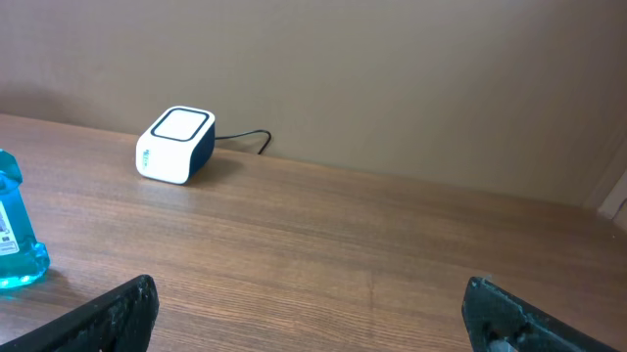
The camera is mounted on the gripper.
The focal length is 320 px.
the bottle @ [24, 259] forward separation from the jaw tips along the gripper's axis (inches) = 6.0
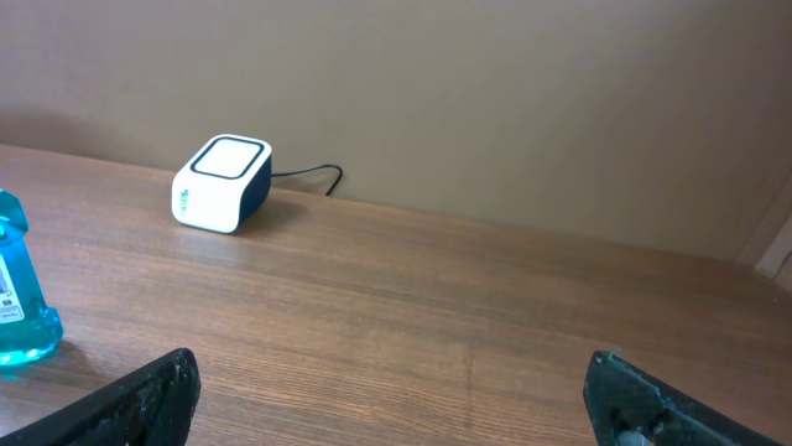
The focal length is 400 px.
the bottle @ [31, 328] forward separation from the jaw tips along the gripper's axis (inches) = 5.9
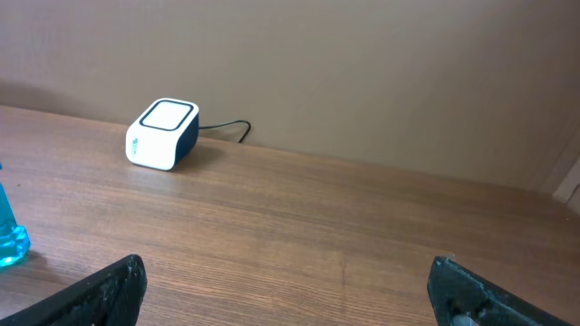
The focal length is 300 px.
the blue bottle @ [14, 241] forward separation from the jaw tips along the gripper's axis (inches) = 6.0
